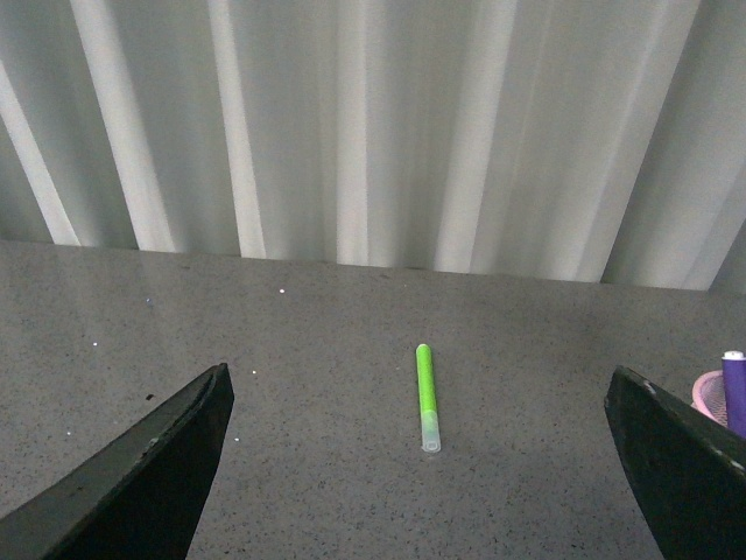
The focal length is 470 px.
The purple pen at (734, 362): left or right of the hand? It's right for the purple pen at (734, 362).
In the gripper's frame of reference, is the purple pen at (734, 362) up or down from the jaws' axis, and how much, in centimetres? It's 15.4 centimetres down.
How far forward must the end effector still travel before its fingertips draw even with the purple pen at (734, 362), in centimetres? The purple pen at (734, 362) is 19.5 centimetres ahead.
